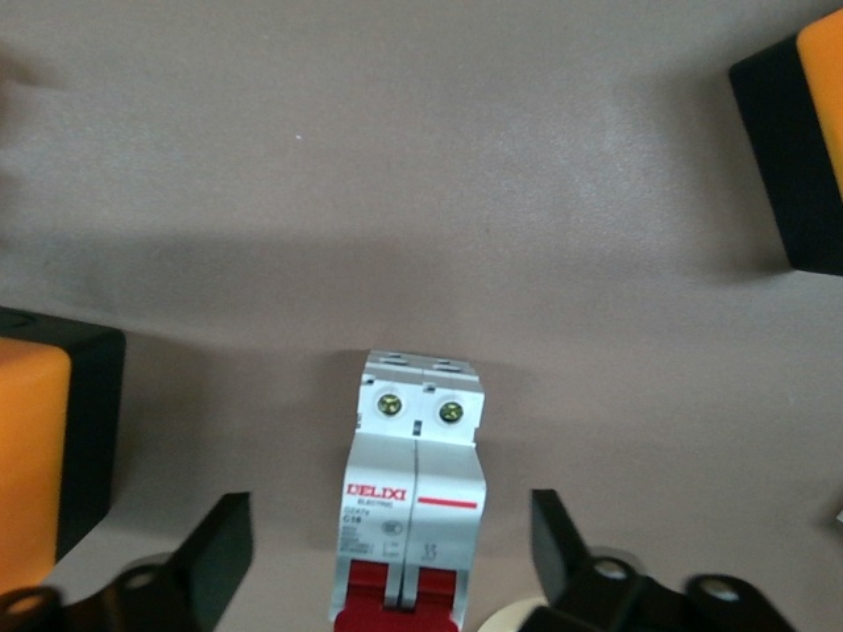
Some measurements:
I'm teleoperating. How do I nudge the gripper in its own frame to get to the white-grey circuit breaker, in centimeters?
right by 0.8, then up by 2.3, then back by 3.2
